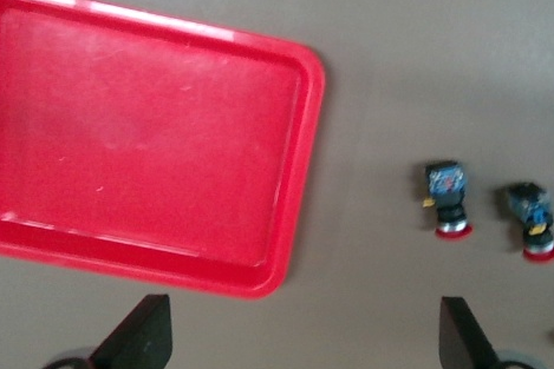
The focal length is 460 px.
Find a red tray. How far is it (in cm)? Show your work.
Pixel: (295, 159)
Opposite edges: (92, 270), (146, 12)
Apparent size = √((146 - 92)² + (270 - 12)²) = 264 px
Physical size ≈ 26.3 cm
Distance = focal length × physical size / apparent size = 460 × 26.3 / 264 = 45.8 cm
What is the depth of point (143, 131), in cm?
45.6
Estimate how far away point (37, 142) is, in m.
0.46
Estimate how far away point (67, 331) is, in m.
0.51
